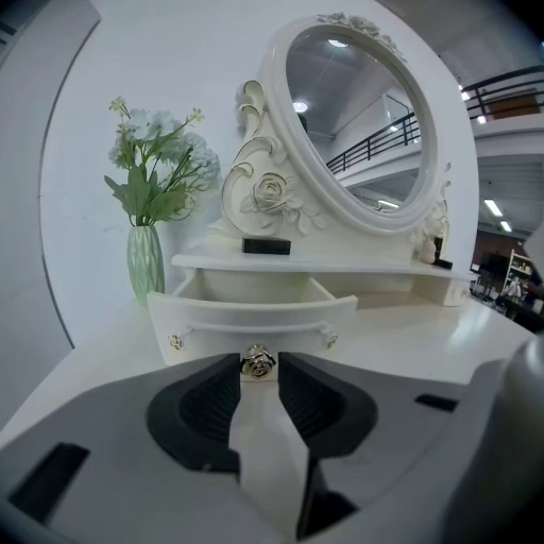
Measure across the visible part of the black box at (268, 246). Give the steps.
Physical size ≈ 6.3 cm
Edges: (242, 245), (290, 247)
Size in pixels = √((290 − 242)² + (247 − 245)²) = 48 px
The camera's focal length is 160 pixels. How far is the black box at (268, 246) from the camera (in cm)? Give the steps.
Depth = focal length × physical size ÷ size in pixels = 160 × 6.3 ÷ 48 = 21.0 cm
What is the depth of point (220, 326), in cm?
10.8
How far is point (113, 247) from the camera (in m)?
0.286
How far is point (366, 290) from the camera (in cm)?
33.8
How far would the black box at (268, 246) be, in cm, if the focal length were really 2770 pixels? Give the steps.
Depth = focal length × physical size ÷ size in pixels = 2770 × 6.3 ÷ 48 = 363.6 cm
